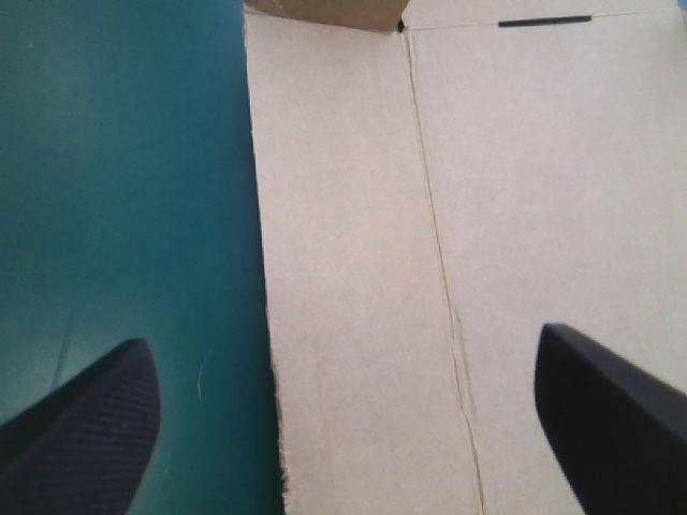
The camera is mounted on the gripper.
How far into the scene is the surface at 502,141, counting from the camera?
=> It's about 31.7 centimetres away.
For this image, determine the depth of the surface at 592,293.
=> I'd say 29.9 centimetres.
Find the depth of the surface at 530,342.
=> 29.1 centimetres from the camera.
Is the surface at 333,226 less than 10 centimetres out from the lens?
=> No.
